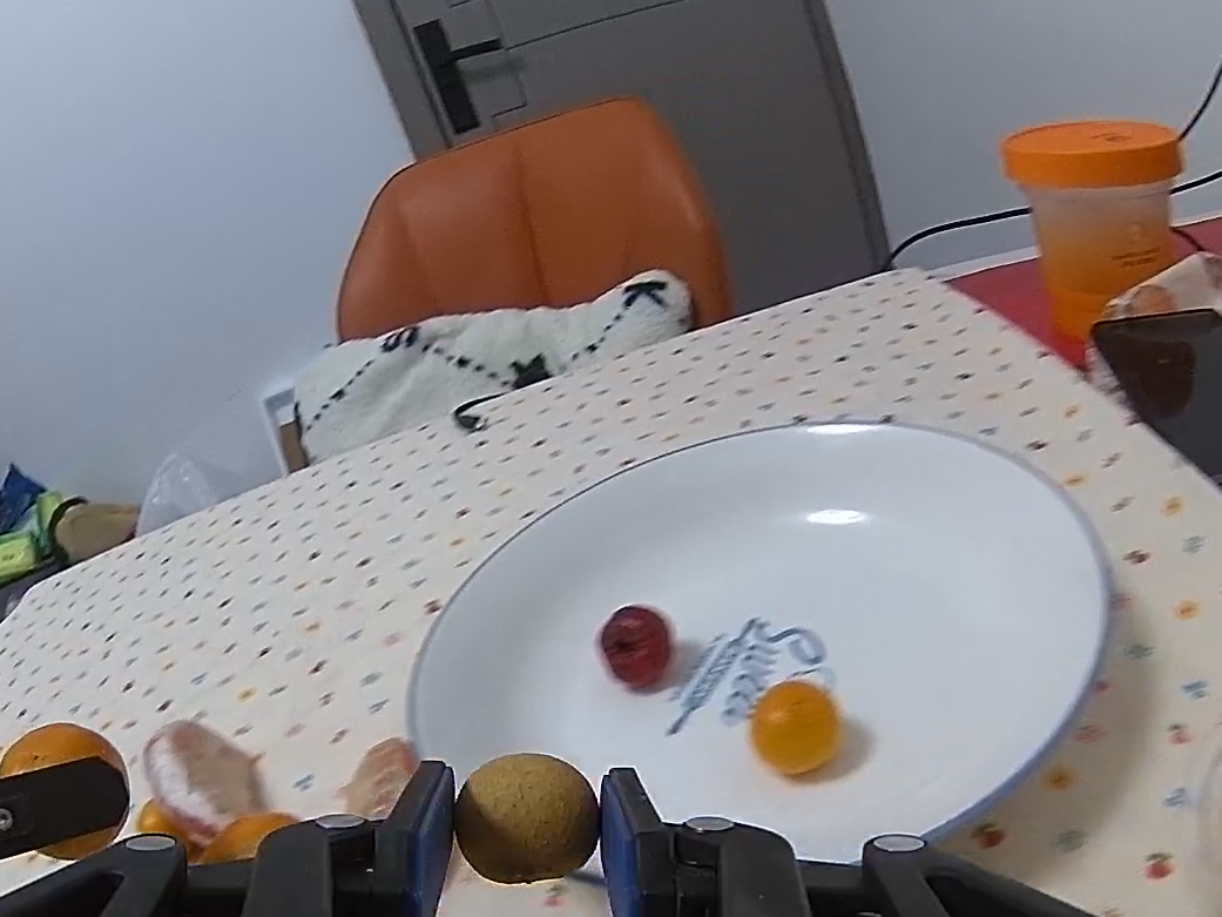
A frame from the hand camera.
**Question:** From which side should air be blown at the white plate at pixel column 902, row 568 to move it toward the photo's middle, right or left?
**Answer:** right

**Question:** If the white plate at pixel column 902, row 568 were nudged away from the picture's centre line, which way would it travel, left or right?
**Answer:** right

